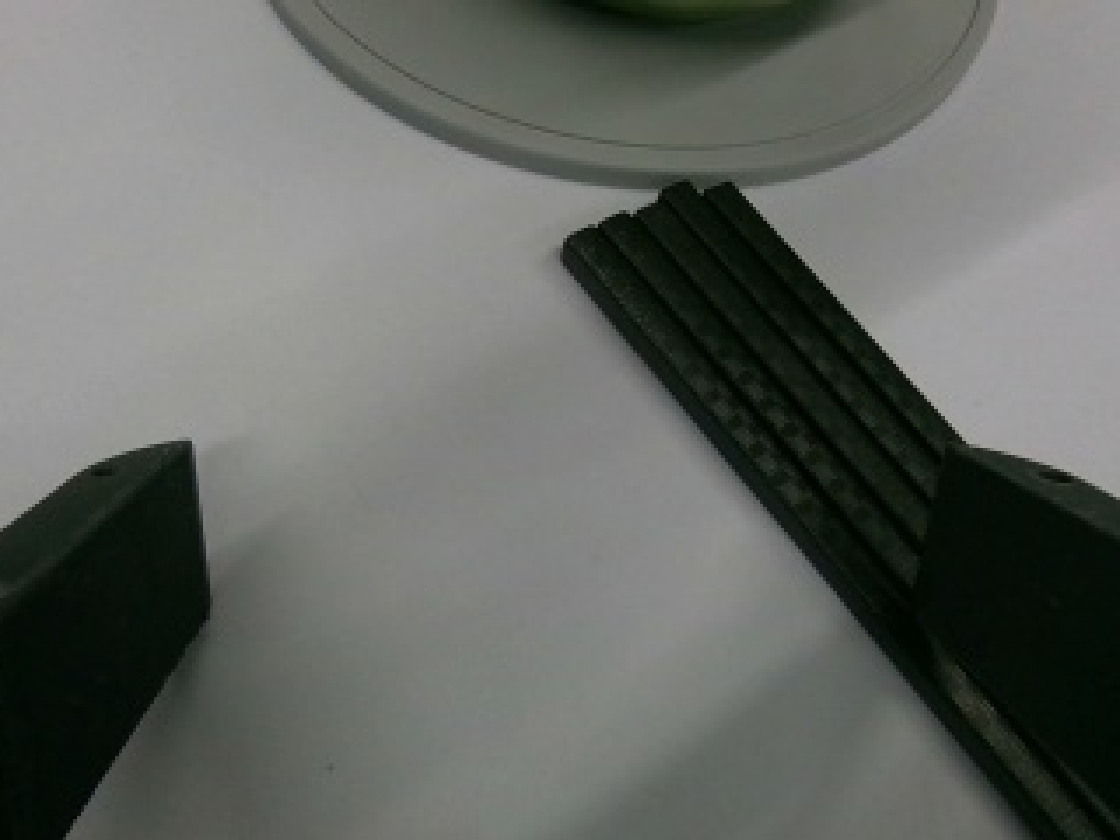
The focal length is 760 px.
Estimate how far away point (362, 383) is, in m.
0.11
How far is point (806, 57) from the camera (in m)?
0.14
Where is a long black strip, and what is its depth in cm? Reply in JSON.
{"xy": [775, 369], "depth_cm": 11.4}
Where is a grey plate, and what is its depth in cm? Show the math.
Location: (663, 106)
Endpoints: (358, 92), (950, 92)
Size in pixels = 950 - 358 = 592 px
Physical size ≈ 10.9 cm
Distance from the camera = focal length × physical size / size in pixels = 760 × 10.9 / 592 = 14.0 cm
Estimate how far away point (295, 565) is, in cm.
10.1
